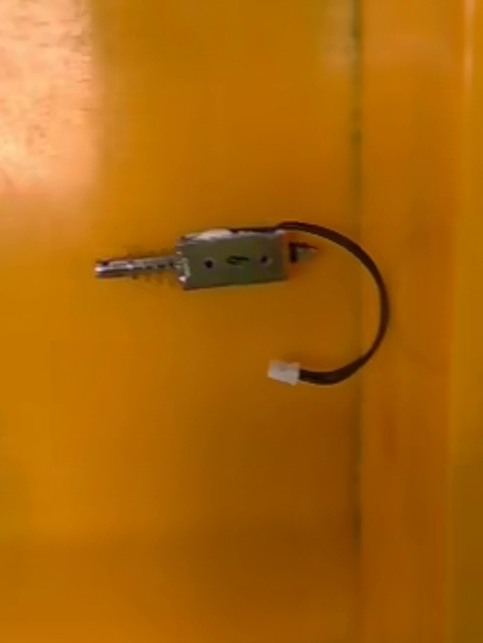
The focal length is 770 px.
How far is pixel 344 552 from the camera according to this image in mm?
254

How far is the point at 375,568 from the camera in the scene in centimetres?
23.9

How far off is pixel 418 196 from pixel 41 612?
176 millimetres

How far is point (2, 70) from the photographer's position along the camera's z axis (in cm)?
20.6

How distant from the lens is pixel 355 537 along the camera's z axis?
0.253 metres

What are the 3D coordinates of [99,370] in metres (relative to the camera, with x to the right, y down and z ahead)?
(-0.042, 0.015, 0.229)

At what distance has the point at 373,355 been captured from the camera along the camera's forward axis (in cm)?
22.6

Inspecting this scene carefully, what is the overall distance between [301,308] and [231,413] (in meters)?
0.039

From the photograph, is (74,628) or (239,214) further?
(74,628)

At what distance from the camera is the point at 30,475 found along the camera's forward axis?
0.235 metres

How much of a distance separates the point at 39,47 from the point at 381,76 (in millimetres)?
92

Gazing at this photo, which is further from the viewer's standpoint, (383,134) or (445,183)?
(383,134)

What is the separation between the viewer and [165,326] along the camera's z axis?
22.8cm

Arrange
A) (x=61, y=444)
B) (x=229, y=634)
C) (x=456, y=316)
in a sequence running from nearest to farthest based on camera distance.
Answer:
(x=456, y=316) → (x=61, y=444) → (x=229, y=634)

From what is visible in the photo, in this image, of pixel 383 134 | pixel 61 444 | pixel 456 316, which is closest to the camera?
pixel 456 316

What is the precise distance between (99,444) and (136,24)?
0.123 meters

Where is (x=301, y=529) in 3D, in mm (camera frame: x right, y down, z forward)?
(20, 68, 250)

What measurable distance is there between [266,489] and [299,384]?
0.037 meters

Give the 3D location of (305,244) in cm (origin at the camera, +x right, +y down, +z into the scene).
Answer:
(1.9, -2.3, 22.5)

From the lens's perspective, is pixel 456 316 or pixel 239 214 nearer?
pixel 456 316

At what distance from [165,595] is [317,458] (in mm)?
68

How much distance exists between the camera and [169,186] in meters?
0.218

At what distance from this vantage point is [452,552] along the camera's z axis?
18.3 centimetres
